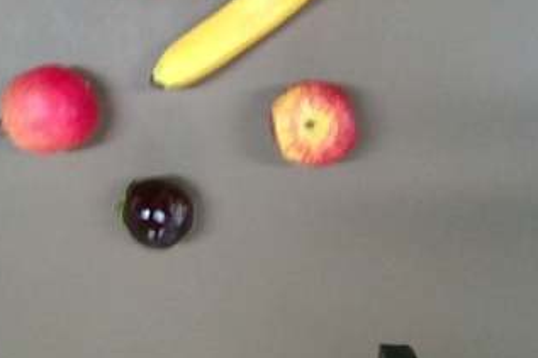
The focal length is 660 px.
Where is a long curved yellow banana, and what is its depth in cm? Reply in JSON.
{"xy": [224, 36], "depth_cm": 53.3}
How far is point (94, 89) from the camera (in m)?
0.59
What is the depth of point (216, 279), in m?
0.59
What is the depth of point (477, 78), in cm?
55.5
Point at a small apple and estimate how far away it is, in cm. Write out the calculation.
Location: (314, 129)
Endpoints: (314, 80), (314, 165)
Apparent span = 165 − 80 = 85 px
Physical span ≈ 6.6 cm
Distance = focal length × physical span ÷ apparent span = 660 × 6.6 ÷ 85 = 51.2 cm
